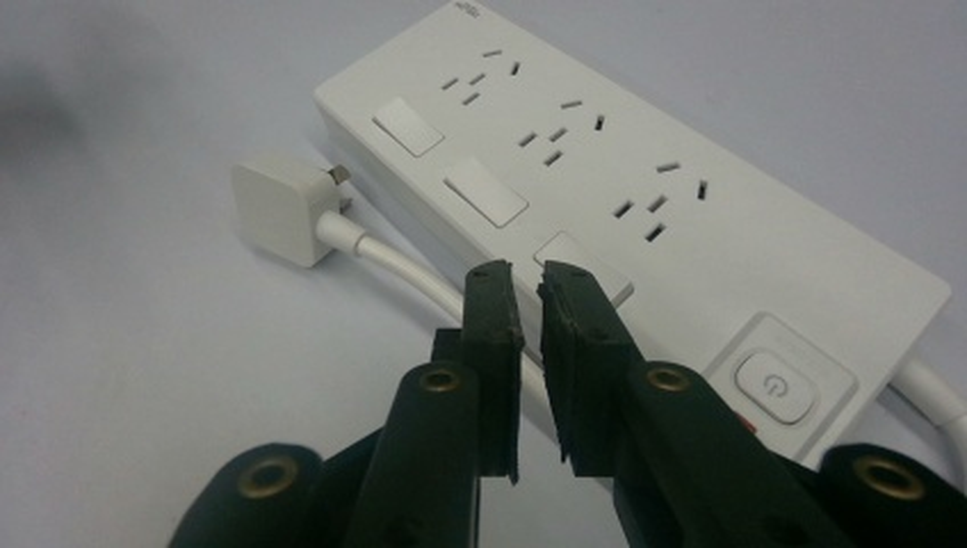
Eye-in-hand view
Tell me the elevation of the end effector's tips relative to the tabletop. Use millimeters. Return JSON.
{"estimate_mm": 57}

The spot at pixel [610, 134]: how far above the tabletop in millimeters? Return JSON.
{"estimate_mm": 24}

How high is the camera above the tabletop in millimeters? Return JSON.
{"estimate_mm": 159}

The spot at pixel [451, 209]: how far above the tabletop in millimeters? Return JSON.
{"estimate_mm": 24}

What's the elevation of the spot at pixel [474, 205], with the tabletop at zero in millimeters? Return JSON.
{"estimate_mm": 25}

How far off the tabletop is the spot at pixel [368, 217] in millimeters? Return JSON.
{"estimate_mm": 0}

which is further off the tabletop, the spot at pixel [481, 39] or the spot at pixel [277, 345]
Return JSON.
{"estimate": "spot at pixel [481, 39]"}

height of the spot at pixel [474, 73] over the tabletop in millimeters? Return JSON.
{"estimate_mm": 24}

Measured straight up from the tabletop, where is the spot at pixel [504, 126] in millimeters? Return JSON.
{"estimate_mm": 24}

